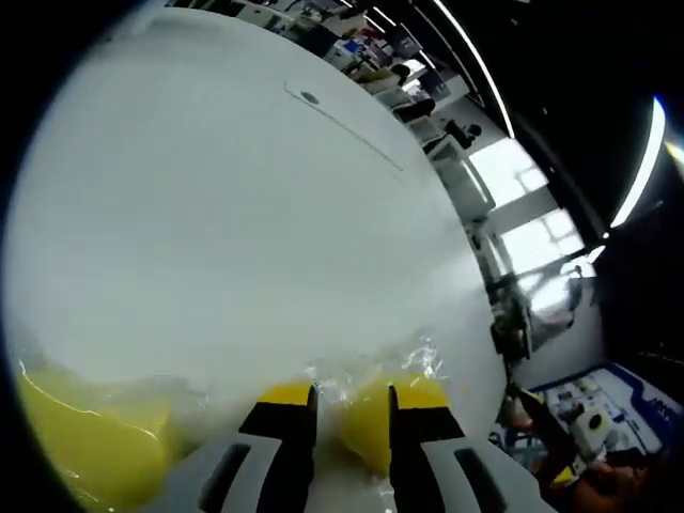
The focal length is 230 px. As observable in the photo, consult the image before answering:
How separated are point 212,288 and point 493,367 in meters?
0.579

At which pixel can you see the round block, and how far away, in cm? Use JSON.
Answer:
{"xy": [363, 432], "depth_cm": 11.8}

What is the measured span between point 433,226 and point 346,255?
0.998 feet

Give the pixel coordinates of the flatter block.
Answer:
(75, 450)

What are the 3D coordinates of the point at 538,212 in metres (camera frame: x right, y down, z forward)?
(3.730, -1.363, 3.302)

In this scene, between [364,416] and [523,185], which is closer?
[364,416]

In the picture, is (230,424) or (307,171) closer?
(230,424)

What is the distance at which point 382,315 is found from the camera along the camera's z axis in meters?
0.196

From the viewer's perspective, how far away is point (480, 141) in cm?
405.7

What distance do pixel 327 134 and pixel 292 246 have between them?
0.205 metres

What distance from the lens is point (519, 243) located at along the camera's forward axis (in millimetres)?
3567

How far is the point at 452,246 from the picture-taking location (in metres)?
0.494

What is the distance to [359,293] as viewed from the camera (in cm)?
18.6

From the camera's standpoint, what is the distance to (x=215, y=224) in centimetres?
11.3

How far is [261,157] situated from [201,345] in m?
0.152

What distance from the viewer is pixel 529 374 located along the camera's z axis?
293.7cm

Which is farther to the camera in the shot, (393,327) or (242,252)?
(393,327)

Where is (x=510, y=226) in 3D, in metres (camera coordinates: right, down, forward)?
(3.183, -1.086, 3.718)

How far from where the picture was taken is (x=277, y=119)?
0.194 metres
